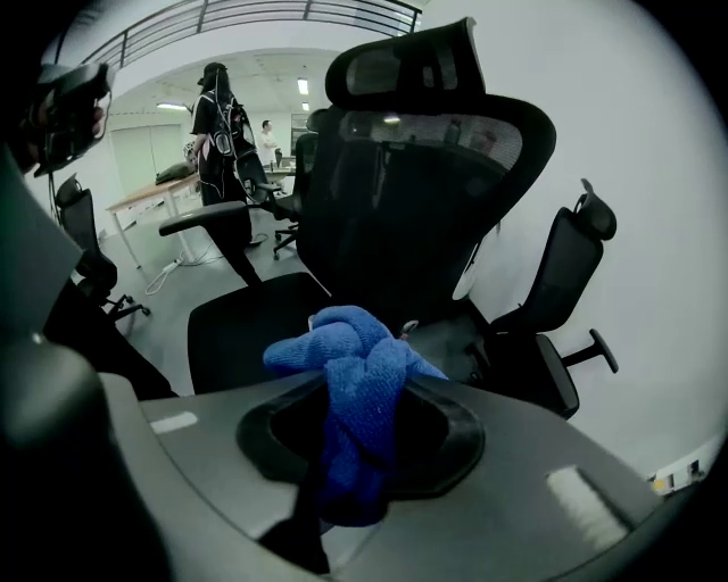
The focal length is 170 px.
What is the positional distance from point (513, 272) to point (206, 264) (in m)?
2.554

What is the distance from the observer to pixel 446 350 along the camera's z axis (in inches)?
41.45

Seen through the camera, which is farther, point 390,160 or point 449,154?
point 390,160

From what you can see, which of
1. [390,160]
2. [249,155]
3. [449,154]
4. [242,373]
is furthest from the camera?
[249,155]

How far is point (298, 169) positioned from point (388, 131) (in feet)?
3.603

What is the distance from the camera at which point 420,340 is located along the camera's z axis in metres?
1.098

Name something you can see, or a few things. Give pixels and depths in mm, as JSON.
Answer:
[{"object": "blue cloth", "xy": [353, 376], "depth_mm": 83}, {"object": "office chair", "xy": [423, 194], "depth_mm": 230}]

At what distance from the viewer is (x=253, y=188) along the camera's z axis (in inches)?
48.43

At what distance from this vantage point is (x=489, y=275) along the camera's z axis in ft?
3.614

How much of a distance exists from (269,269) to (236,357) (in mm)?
1225

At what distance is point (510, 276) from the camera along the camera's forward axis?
0.947m

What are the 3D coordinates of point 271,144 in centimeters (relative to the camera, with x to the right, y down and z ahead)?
(-215.8, -324.5, 304.3)

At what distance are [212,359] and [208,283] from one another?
1276mm

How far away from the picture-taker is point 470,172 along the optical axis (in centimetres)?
17.5

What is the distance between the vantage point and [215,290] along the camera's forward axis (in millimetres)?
1142

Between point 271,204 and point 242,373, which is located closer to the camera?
point 242,373

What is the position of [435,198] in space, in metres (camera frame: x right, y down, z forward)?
(0.101, -0.123, 0.219)

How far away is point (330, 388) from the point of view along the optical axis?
8.0 cm
